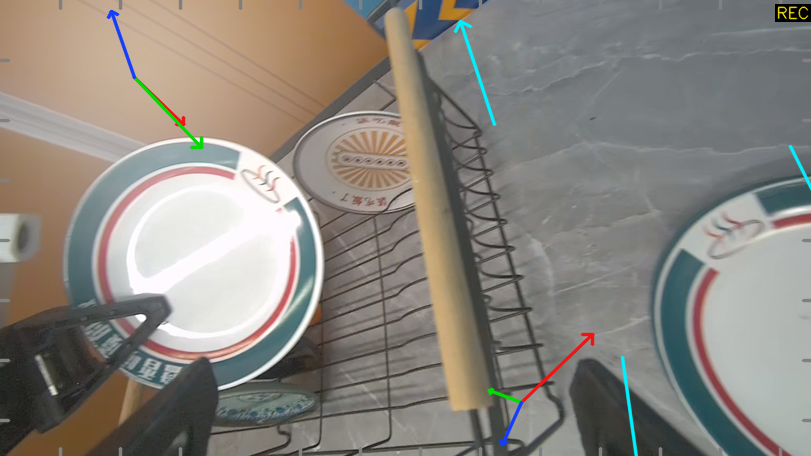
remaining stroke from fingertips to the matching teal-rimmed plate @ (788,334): 9.3 cm.
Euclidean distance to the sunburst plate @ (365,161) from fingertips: 32.6 cm.
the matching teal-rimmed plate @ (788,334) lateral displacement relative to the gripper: Right by 25.1 cm.
